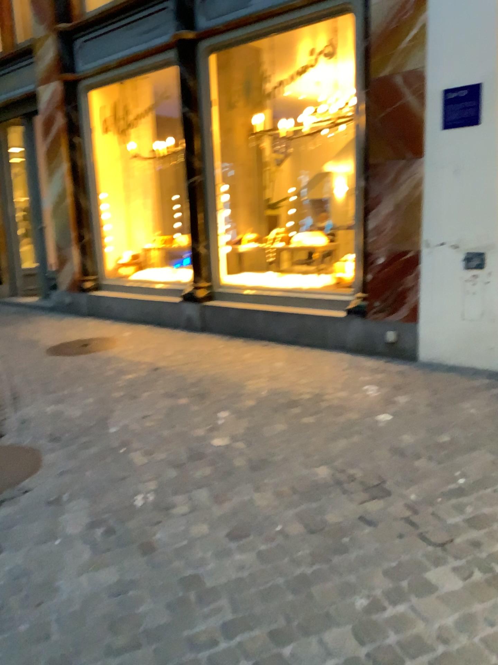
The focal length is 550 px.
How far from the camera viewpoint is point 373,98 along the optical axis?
4422 millimetres

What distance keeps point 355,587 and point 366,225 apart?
351cm

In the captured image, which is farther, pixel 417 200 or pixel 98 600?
pixel 417 200

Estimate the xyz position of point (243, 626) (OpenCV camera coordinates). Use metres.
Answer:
(-0.01, 0.94, 1.74)

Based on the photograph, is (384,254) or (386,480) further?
(384,254)

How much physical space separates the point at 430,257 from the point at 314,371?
1274 mm

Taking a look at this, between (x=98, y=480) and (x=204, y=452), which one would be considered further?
(x=204, y=452)

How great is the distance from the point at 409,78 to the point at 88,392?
11.1 feet

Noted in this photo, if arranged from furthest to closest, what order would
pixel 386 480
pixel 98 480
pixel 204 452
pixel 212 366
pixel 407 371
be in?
1. pixel 212 366
2. pixel 407 371
3. pixel 204 452
4. pixel 98 480
5. pixel 386 480

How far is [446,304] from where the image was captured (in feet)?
14.1

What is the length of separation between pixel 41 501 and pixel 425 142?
3.57m

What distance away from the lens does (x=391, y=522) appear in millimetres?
2246

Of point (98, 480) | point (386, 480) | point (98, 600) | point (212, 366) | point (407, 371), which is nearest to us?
point (98, 600)

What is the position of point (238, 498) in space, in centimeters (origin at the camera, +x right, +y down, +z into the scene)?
(-4, 78, 249)

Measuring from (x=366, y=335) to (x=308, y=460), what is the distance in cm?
224

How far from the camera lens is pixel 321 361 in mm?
4578

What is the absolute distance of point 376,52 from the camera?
14.3 feet

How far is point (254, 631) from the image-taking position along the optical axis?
67.5 inches

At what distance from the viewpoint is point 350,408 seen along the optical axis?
3527 mm

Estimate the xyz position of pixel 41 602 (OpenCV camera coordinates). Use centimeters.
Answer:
(-71, 95, 190)

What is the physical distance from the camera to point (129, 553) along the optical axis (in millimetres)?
2148

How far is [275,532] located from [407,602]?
0.59 metres

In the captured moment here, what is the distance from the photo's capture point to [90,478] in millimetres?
2807
